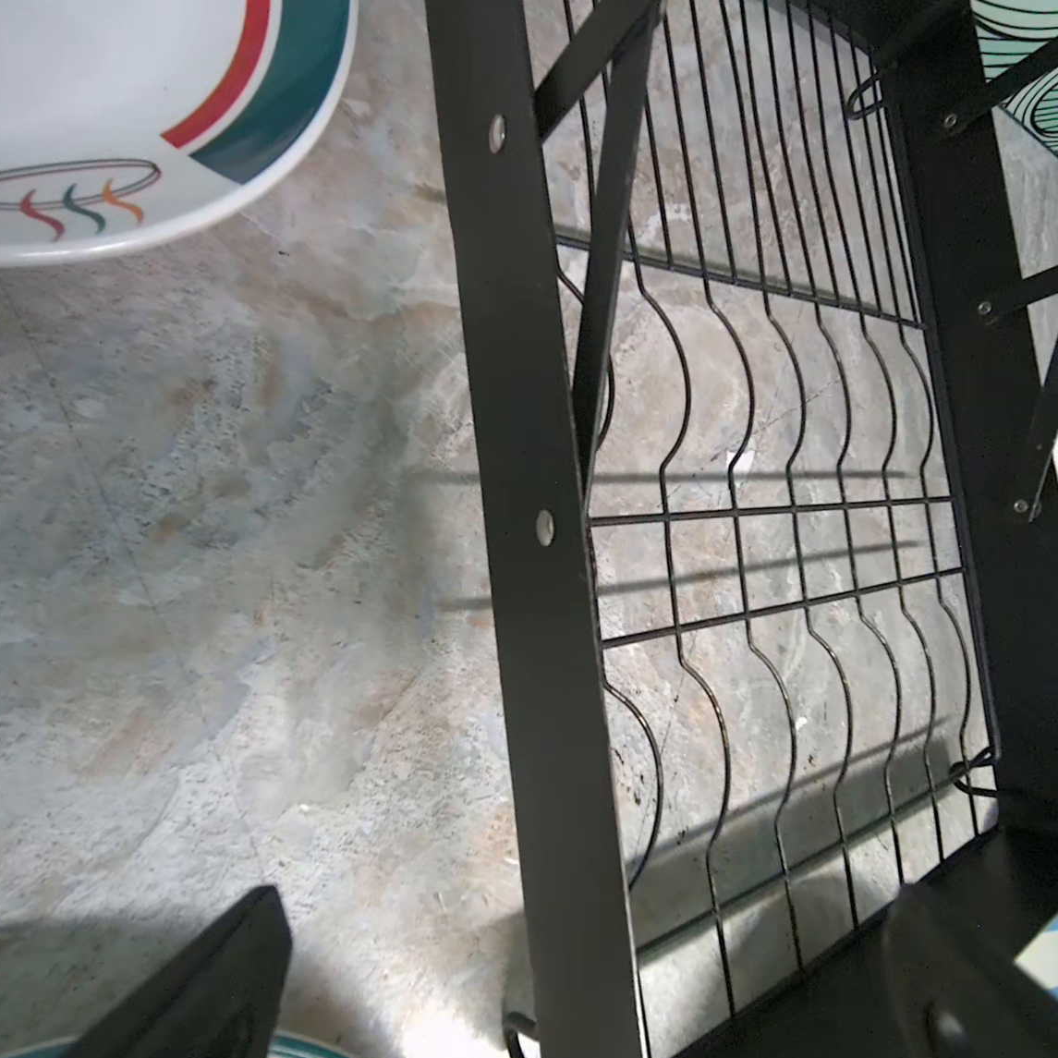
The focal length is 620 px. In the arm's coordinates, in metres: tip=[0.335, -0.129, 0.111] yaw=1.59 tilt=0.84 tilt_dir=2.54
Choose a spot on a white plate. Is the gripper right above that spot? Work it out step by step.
White plate: pixel (300, 1057)
Where the gripper would land: (396, 798)
Offset right in the image ≈ -0.024 m
Offset up in the image ≈ -0.050 m
Image right, in the arm's axes = (cos(yaw), sin(yaw)) = (cos(1.59), sin(1.59)) = (-0.019, 1.000)
Image up, in the arm's axes = (-sin(yaw), cos(yaw)) = (-1.000, -0.019)
Move = offset right × image right + offset up × image up = -0.024 × (-0.019, 1.000) + (-0.050) × (-1.000, -0.019) = (0.050, -0.023) m
Target = tip + move = (0.335, -0.129) + (0.050, -0.023) = (0.385, -0.152) m
Length of the move = √(0.050² + (-0.023)²) = 0.055 m
Lined up (within 0.02 m)? 0.055 ≥ 0.02, so no
